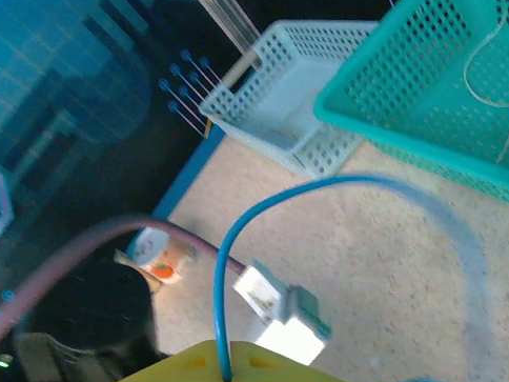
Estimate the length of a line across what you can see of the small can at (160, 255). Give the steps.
True size ~ 9.7 cm
Edges: (134, 240), (187, 270)
Size in pixels = sqrt((187 - 134)**2 + (270 - 240)**2) = 61 px
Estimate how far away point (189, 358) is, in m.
0.081
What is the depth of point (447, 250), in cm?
38.4
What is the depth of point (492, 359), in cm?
31.4
